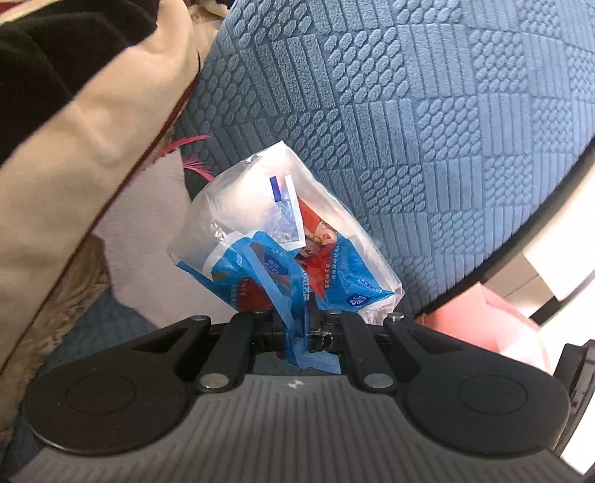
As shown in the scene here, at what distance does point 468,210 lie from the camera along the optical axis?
241 mm

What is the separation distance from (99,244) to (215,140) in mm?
128

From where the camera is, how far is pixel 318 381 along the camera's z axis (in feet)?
0.201

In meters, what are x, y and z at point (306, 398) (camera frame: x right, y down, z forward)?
(0.002, 0.036, 0.055)

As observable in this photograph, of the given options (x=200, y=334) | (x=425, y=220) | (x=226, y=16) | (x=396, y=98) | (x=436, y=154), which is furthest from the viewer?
(x=425, y=220)

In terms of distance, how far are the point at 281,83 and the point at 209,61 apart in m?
0.060

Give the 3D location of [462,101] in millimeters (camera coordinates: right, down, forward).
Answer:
(135, -113, 180)

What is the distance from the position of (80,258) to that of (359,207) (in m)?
0.247

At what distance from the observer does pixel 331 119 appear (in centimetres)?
21.0

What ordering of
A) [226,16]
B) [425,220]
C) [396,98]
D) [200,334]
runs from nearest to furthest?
1. [200,334]
2. [226,16]
3. [396,98]
4. [425,220]

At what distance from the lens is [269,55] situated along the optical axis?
0.175m

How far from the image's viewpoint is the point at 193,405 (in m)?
0.050

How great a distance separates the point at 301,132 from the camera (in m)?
0.221

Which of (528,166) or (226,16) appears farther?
(528,166)

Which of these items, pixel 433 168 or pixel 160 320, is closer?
pixel 160 320

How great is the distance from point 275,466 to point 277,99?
22.2cm

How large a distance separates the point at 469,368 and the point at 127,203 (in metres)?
0.227

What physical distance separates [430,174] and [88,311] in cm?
30.4

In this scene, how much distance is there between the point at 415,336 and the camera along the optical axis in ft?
0.284

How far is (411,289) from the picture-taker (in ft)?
1.014

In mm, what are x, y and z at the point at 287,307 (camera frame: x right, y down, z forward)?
(-4, 30, 119)

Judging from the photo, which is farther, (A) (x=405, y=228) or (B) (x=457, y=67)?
(A) (x=405, y=228)

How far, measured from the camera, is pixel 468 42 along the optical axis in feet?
0.487
